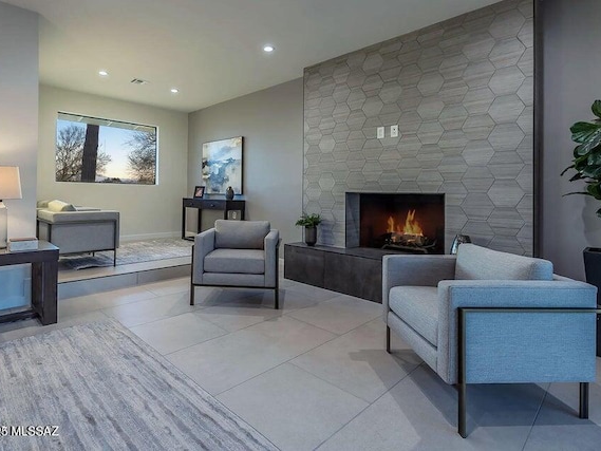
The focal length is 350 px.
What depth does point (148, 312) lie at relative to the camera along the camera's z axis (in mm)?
3190

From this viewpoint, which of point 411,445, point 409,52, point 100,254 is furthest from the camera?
point 100,254

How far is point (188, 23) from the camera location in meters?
3.45

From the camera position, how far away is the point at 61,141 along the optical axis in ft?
19.4

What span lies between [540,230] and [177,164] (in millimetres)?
6470

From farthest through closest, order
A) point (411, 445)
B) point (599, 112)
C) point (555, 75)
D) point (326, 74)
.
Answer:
point (326, 74), point (555, 75), point (599, 112), point (411, 445)

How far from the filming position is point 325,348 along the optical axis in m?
2.49

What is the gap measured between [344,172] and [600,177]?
2.46 meters

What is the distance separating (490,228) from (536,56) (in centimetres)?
145

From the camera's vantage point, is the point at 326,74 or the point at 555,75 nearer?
the point at 555,75

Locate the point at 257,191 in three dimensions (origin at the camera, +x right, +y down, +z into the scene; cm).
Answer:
(-72, -56, 582)

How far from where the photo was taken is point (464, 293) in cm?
159

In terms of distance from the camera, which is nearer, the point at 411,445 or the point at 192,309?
the point at 411,445

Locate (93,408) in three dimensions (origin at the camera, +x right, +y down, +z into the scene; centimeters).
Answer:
(-103, 91, 175)

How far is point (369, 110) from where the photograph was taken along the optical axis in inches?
156

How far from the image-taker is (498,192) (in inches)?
119

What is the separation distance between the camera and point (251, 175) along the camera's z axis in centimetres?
591

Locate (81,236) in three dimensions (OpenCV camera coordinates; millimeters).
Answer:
(-2664, 128, 4315)

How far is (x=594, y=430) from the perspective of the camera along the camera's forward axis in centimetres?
160

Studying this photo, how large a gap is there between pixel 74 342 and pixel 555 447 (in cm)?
291

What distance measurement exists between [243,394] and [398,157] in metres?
2.79

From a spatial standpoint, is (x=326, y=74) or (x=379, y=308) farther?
(x=326, y=74)

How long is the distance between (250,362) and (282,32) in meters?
3.20
